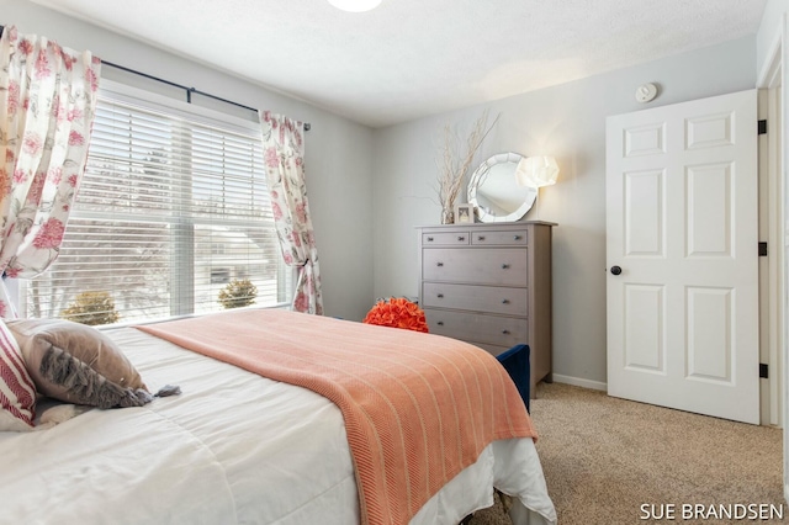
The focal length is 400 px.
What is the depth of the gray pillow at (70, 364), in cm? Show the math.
Edges: (5, 323), (151, 400)
Physical size: about 40.0 cm
Size in the image = sqrt((151 - 5)^2 + (400 - 323)^2) = 165 px
Depth = focal length * physical size / size in the image = 400 * 40.0 / 165 = 97.0 cm
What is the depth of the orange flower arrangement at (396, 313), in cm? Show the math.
Edges: (363, 319), (428, 329)
Physical size: about 39.1 cm
Size in the image = sqrt((428 - 363)^2 + (329 - 319)^2) = 66 px
Depth = focal length * physical size / size in the image = 400 * 39.1 / 66 = 237.0 cm
